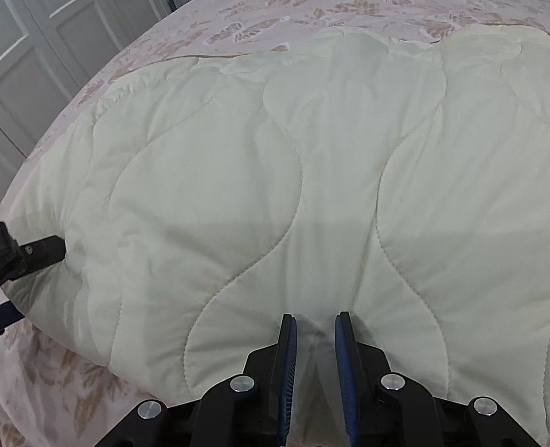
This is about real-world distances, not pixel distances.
The vector from point (466, 420) to point (430, 445) has a length of 1.6 centimeters.
Point (353, 185) sits 12.9 centimeters from the camera.
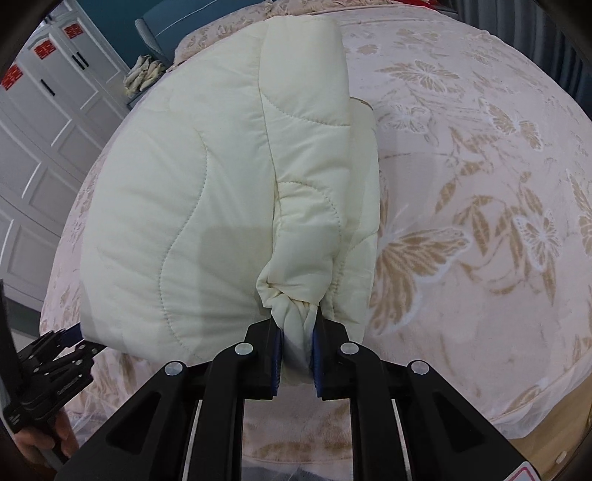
The vector from point (348, 418) to point (437, 390) has a length of 10.1 centimeters.
Point (441, 165) sits 17.4 centimeters from the camera.
